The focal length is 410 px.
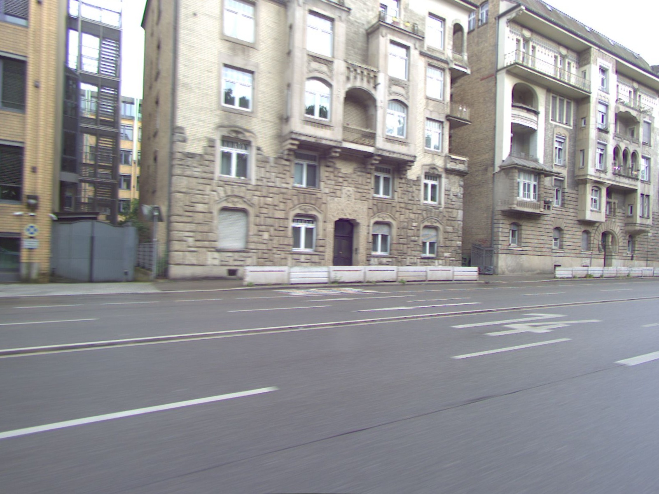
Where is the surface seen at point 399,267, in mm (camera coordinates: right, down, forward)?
(3734, 1065, 21873)

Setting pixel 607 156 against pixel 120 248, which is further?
pixel 607 156

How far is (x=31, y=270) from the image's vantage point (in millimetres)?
19054

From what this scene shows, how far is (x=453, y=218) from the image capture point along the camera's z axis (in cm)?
2794

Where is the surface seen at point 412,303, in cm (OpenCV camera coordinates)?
(232, 153, 1143)

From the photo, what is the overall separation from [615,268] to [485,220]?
12434 mm

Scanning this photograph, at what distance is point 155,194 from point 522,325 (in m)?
20.3

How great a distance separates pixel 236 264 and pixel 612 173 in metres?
35.0

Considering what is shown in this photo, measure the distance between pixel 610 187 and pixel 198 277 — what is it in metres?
38.8

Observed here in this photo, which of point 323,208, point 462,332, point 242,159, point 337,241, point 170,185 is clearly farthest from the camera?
point 337,241

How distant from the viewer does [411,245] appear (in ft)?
85.1

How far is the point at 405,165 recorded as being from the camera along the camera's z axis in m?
24.7

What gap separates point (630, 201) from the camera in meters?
39.4

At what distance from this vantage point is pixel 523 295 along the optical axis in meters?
14.6

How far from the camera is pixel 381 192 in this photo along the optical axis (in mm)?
25105

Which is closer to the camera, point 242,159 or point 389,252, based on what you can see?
point 242,159

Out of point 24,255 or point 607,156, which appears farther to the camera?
point 607,156

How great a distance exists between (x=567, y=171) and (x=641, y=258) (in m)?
15.4

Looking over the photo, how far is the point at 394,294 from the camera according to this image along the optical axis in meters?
14.3

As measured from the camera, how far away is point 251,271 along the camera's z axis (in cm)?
1740

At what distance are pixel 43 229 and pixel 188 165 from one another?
8.16 m

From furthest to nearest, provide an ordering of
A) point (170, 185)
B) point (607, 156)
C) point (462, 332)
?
point (607, 156) > point (170, 185) > point (462, 332)

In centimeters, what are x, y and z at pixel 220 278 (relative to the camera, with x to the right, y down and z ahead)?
(-515, 140, 1889)
